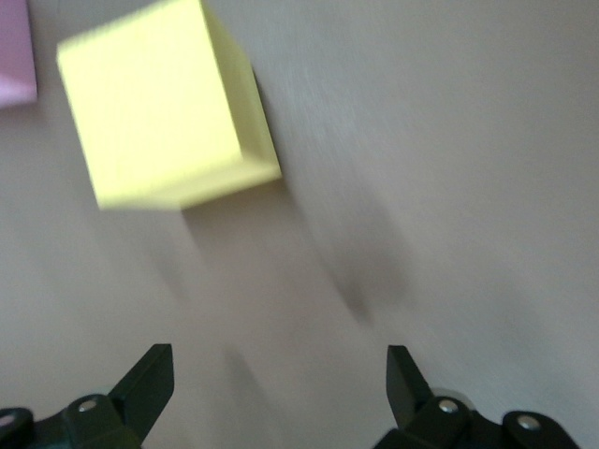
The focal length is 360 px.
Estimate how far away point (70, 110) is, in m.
0.207
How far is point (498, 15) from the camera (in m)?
0.167
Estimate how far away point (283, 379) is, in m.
0.192
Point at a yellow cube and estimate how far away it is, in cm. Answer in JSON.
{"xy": [165, 103], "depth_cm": 13.2}
